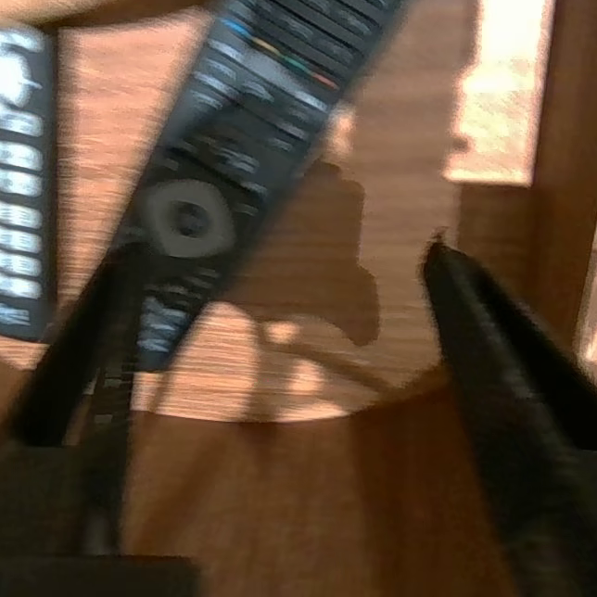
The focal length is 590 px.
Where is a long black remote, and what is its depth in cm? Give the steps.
Position in the image: (252, 106)
Opposite edges: (185, 82), (310, 160)
Size in pixels = sqrt((310 - 185)^2 + (160 - 82)^2) = 147 px
Actual size: about 4.6 cm
Distance = focal length * actual size / size in pixels = 590 * 4.6 / 147 = 18.5 cm
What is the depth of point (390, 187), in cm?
19.8
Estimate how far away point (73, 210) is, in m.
0.226
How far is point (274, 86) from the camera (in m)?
0.177
